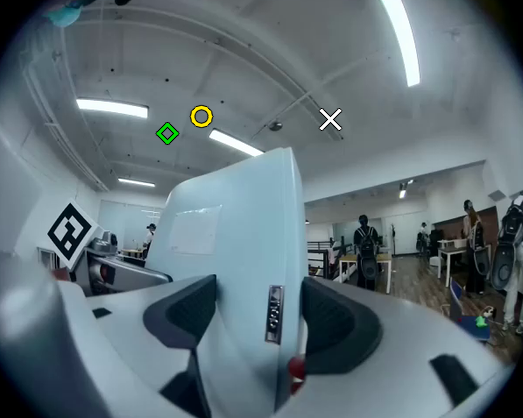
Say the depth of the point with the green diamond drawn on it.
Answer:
2.80 m
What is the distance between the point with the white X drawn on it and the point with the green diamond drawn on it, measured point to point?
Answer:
3.95 m
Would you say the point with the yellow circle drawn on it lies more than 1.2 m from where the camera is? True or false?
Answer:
True
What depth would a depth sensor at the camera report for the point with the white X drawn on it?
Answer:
2.26 m
